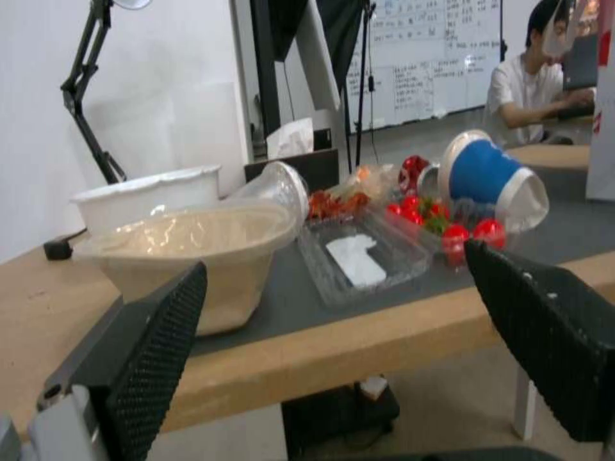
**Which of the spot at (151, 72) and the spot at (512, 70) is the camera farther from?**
Looks like the spot at (512, 70).

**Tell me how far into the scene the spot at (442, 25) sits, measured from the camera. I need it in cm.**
Approximately 259.8 cm.

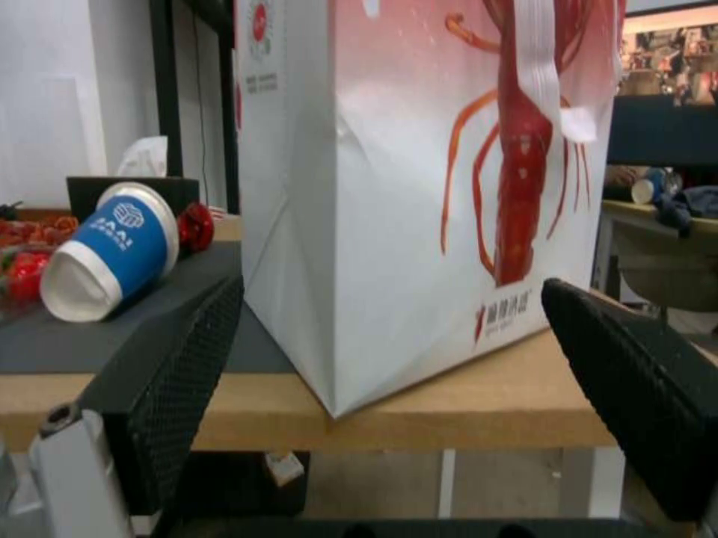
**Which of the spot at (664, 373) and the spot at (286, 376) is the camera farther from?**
Looks like the spot at (286, 376).

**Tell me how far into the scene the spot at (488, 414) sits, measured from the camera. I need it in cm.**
Approximately 20.9 cm.

